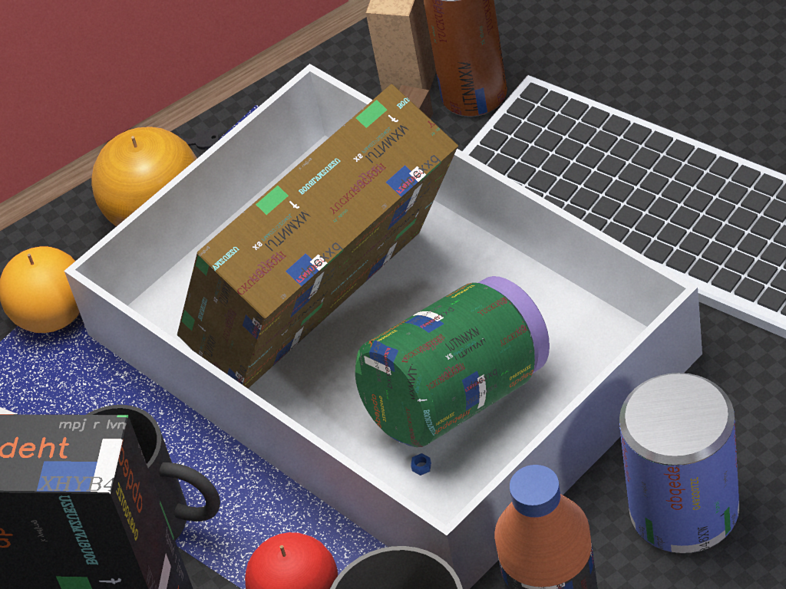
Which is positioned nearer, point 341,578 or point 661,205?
point 341,578

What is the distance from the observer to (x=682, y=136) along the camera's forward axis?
1823 millimetres

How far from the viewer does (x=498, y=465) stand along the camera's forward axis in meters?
1.66

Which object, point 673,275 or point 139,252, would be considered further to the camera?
point 139,252

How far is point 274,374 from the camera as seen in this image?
174.3cm

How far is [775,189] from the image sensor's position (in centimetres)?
177.1

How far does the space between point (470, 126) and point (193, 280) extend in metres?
0.33

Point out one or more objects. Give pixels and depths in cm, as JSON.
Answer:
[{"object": "nut", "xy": [418, 460], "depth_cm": 167.1}, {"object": "key", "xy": [203, 139], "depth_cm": 190.9}]

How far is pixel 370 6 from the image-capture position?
184.2 cm

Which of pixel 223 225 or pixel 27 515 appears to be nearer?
pixel 27 515

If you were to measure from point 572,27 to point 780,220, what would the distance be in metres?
0.28

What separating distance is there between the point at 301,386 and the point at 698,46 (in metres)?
0.44

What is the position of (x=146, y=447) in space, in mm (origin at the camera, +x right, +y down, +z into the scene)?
(-172, 107, 1664)

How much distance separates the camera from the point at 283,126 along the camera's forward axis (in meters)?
1.85

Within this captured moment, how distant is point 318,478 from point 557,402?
7.15 inches

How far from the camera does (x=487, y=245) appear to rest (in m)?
1.79

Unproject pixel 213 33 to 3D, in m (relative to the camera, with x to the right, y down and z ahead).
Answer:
(-0.229, -0.332, 3.027)

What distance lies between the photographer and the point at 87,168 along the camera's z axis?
3012 mm
